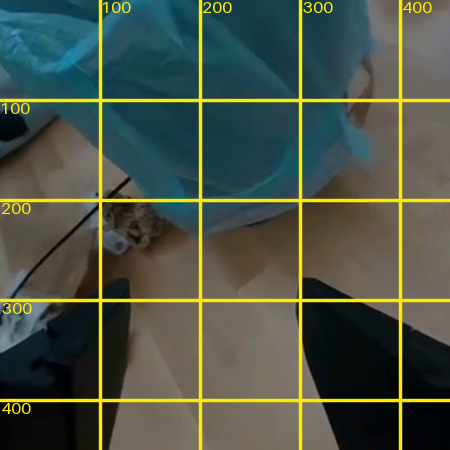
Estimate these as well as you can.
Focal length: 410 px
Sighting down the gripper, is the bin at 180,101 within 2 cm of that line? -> no
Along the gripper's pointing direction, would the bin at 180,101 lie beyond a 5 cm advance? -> yes
